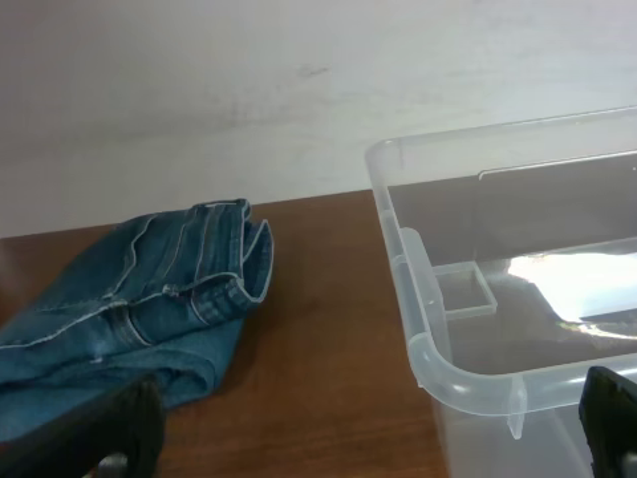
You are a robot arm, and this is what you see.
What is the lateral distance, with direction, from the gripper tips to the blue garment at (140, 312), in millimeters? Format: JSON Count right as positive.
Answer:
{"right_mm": -173}
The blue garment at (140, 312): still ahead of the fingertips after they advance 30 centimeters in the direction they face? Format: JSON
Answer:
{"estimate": false}
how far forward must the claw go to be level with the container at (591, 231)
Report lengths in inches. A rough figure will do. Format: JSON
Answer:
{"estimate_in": 12}
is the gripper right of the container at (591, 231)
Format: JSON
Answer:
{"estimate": false}
